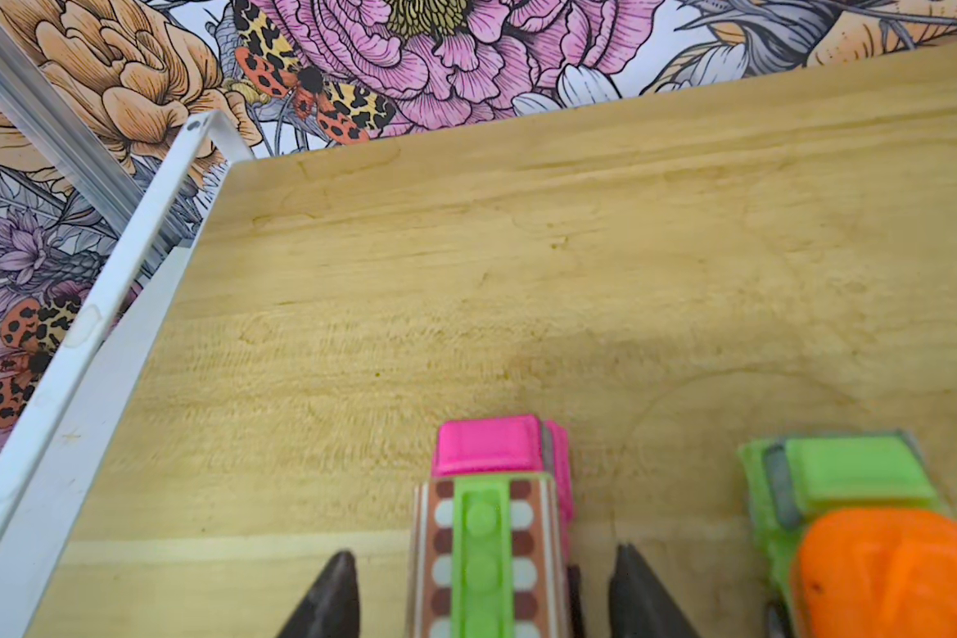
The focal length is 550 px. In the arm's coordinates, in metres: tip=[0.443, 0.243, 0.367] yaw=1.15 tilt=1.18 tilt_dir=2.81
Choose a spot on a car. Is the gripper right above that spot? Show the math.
Car: at (899, 633)
Spot straight below the gripper: (476, 579)
Error right in the image ≈ 0.058 m
Error up in the image ≈ -0.011 m
Image right, in the arm's axes = (cos(yaw), sin(yaw)) = (cos(1.15), sin(1.15)) = (0.408, 0.913)
Image up, in the arm's axes = (-sin(yaw), cos(yaw)) = (-0.913, 0.408)
Move = error right * image right + error up * image up = 0.058 * (0.408, 0.913) + (-0.011) * (-0.913, 0.408) = (0.034, 0.048) m
New position = tip + move = (0.443, 0.243) + (0.034, 0.048) = (0.477, 0.291) m
Distance to move = sqrt(0.034^2 + 0.048^2) = 0.059 m
Lined up (within 0.02 m)? 0.059 >= 0.02, so no
